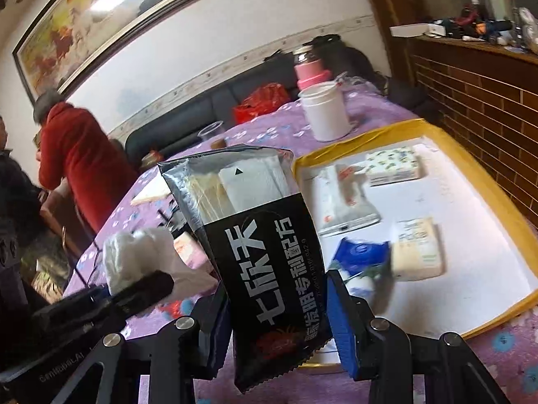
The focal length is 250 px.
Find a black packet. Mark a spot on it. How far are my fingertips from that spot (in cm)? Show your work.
Where the fingertips would meet: pixel (281, 278), depth ≈ 12.9 cm
Black packet: pixel (263, 250), depth ≈ 10.7 cm
Ahead = object depth - fingertip depth = 10.7 - 12.9 = -2.2 cm
Right of the fingertips ≈ -0.8 cm
Down from the fingertips ≈ -1.9 cm
Distance = √(ahead² + right² + down²) = √((-2.2)² + (-0.8)² + (-1.9)²) = 3.0 cm
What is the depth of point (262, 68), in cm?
148.1
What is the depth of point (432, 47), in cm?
82.3
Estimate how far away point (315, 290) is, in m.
0.112
